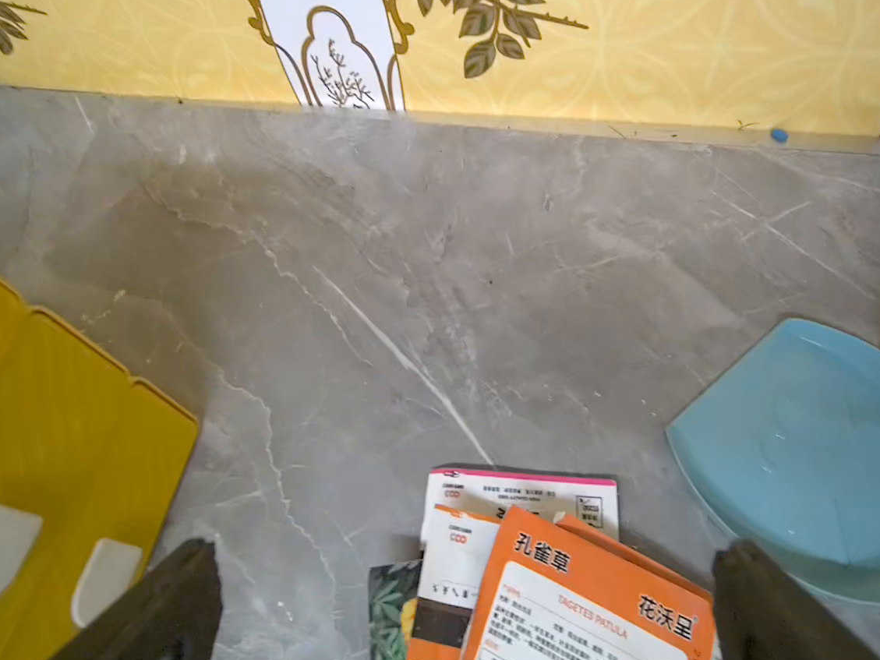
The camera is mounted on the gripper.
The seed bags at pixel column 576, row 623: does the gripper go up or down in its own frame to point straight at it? Down.
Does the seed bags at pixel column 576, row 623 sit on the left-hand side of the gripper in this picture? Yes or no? No.
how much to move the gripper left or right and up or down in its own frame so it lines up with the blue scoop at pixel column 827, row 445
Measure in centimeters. Right: 21.9 centimeters / down: 13.9 centimeters.
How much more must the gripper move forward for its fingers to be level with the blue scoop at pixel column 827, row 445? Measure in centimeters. 17.4 centimeters.
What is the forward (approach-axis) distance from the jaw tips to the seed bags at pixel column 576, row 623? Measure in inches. 3.9 inches.
